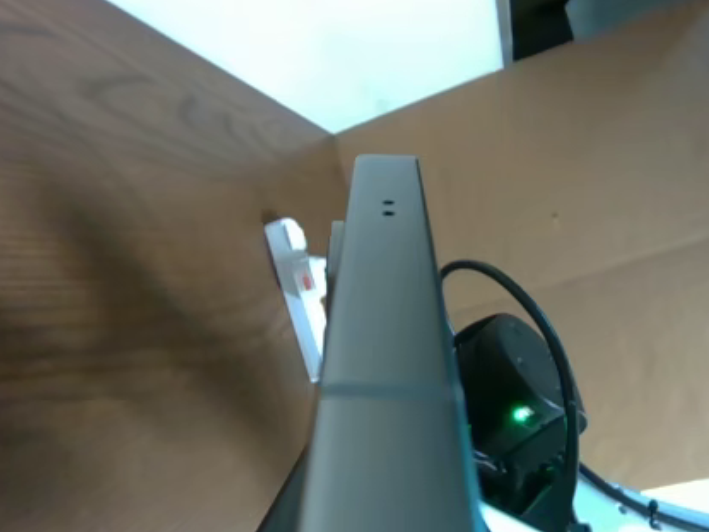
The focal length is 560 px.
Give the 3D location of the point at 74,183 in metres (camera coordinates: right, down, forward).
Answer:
(-0.207, -0.061, 0.424)

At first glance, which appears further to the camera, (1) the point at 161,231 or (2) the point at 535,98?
(2) the point at 535,98

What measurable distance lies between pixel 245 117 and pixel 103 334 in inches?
17.37

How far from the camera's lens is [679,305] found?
930 mm

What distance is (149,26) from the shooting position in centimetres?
60.0

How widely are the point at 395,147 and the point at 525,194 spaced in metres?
0.272

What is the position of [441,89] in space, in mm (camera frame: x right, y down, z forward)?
(170, -341, 1068)

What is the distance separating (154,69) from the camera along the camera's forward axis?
58.4 centimetres

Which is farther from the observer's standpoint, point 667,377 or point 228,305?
point 667,377

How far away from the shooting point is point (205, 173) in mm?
615

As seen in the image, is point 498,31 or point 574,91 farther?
point 574,91

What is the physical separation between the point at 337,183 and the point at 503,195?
0.320 metres

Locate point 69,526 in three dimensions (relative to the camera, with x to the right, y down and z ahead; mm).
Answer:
(-166, 152, 331)

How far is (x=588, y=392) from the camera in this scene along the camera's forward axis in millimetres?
982

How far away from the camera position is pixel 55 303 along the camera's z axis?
1.223 ft

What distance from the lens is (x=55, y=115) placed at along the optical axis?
1.403ft

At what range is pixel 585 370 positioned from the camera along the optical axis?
0.984 metres

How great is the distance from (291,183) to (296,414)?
0.368 meters

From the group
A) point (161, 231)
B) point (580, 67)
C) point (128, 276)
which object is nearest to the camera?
point (128, 276)

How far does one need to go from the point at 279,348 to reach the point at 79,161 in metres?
0.301

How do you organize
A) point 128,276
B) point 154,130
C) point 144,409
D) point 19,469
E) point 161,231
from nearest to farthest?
point 19,469, point 144,409, point 128,276, point 161,231, point 154,130

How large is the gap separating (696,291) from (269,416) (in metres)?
0.768

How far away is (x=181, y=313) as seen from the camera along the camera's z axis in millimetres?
497
